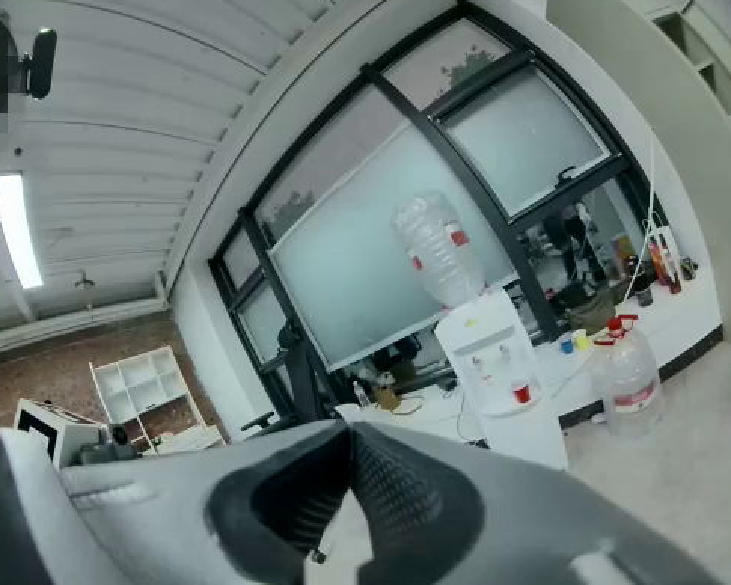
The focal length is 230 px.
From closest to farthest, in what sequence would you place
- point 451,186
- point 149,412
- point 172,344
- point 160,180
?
point 451,186 → point 160,180 → point 149,412 → point 172,344

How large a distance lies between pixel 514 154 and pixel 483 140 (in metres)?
0.21

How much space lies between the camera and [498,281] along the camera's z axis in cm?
130.5

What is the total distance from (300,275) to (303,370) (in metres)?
1.02

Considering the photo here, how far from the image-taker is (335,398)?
1.84 meters

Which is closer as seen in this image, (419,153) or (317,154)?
(419,153)

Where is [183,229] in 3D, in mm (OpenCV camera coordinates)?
(-2052, -757, 2119)

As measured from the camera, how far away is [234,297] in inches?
93.27

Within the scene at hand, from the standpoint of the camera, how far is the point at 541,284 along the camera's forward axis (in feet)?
4.19

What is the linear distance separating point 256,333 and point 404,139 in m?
2.35

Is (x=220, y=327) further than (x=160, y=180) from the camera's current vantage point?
Yes

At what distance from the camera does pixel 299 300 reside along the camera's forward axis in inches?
80.19

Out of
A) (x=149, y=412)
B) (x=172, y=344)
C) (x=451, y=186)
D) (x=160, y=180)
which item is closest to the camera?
(x=451, y=186)

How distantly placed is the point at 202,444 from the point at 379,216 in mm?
2980

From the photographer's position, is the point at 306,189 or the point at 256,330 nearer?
the point at 306,189

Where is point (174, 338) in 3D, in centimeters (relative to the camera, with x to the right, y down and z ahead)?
(-281.1, 63.6, 266.3)

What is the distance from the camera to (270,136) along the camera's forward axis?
1621 millimetres

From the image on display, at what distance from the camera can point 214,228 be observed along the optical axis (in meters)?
2.19

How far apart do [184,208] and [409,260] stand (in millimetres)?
2382

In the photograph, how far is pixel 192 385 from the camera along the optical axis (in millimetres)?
2526

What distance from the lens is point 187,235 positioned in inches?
83.57

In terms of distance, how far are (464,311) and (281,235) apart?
1826 millimetres

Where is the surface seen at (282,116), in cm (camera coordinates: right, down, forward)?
(-62.5, -141.1, 151.9)
